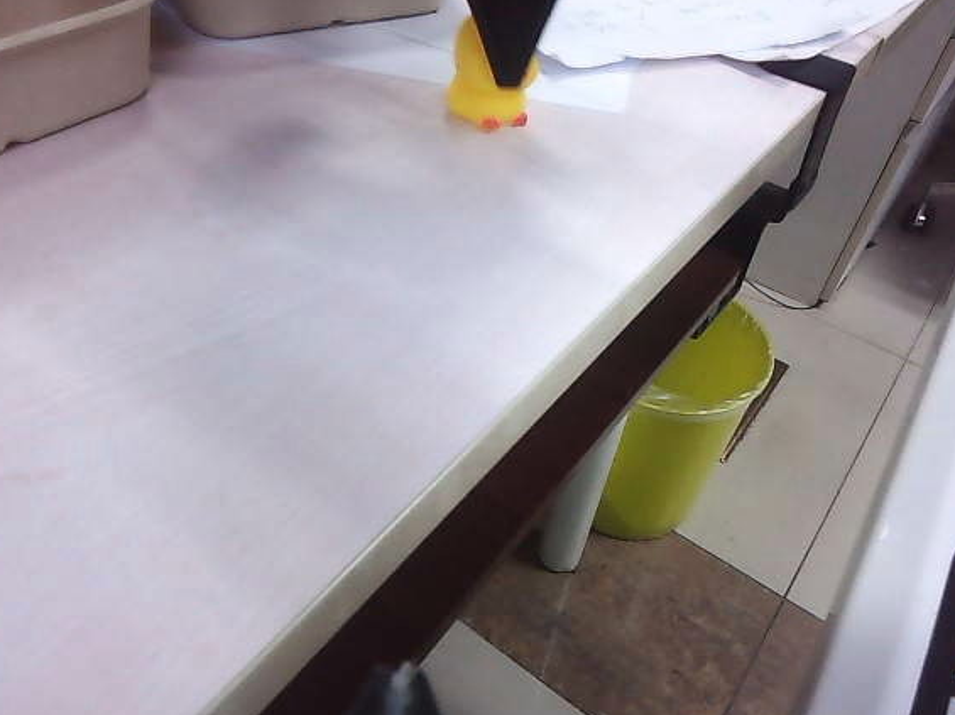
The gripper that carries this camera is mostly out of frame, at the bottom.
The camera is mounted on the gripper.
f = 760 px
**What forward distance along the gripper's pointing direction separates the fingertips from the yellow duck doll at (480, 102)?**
30.3 cm.

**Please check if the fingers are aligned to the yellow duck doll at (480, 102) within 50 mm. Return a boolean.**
True

